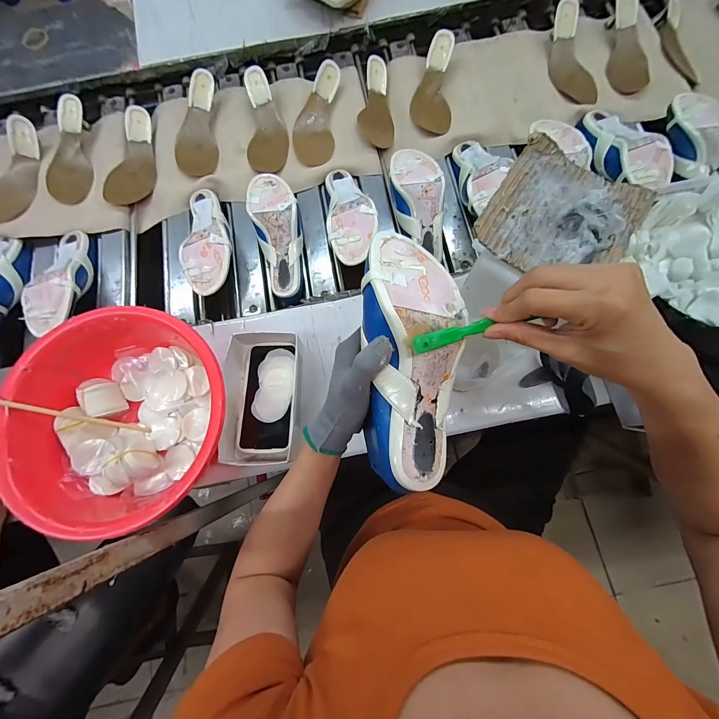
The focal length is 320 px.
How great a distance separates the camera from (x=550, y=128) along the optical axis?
57.7 cm

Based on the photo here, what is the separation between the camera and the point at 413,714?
17.3cm

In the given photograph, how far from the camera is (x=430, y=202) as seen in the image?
0.559 metres

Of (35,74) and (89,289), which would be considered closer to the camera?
(89,289)

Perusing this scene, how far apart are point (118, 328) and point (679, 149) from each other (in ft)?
3.319

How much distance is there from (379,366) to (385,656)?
0.632 ft

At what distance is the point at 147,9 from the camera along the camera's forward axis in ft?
2.368

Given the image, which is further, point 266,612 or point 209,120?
point 209,120

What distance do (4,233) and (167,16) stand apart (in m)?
0.602

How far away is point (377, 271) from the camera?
26.7cm

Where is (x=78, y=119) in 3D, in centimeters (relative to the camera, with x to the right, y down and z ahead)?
(-60.4, -51.6, 67.9)

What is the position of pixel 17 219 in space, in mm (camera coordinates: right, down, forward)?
(-702, -288, 649)

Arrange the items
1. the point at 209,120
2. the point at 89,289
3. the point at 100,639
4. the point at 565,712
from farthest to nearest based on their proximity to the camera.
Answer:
the point at 209,120 > the point at 89,289 > the point at 100,639 > the point at 565,712

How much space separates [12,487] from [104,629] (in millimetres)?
311

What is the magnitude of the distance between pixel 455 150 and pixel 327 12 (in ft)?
1.483

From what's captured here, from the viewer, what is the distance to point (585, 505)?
3.814 ft

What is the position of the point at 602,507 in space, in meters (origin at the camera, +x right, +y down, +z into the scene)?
(0.869, 0.528, 1.128)

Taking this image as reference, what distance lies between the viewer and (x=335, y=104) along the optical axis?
693 millimetres

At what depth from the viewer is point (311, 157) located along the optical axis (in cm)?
66.1

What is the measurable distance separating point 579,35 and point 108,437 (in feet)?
4.181

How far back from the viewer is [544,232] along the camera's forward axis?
0.368 m

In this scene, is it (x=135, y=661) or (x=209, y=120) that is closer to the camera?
(x=209, y=120)

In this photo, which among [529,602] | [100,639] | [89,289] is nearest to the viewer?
[529,602]
